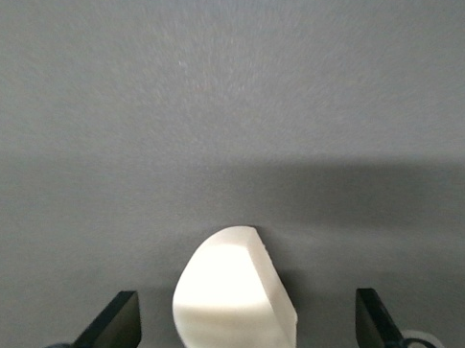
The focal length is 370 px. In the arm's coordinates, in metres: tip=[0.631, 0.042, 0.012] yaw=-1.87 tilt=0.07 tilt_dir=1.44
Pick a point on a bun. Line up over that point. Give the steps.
Bun: pixel (234, 318)
Going straight down, the gripper lands at: (249, 314)
Offset right in the picture ≈ -0.003 m
Offset up in the picture ≈ 0.009 m
Picture right, in the arm's axes = (cos(yaw), sin(yaw)) = (cos(-1.87), sin(-1.87)) = (-0.295, -0.956)
Picture up, in the arm's axes = (-sin(yaw), cos(yaw)) = (0.956, -0.295)
Move = offset right × picture right + offset up × picture up = -0.003 × (-0.295, -0.956) + 0.009 × (0.956, -0.295) = (0.009, 0.000) m
Target = tip + move = (0.631, 0.042) + (0.009, 0.000) = (0.640, 0.042) m
Distance to move = √(0.009² + 0.000²) = 0.009 m
Lined up before the move (within 0.02 m)? 0.009 < 0.02, so yes
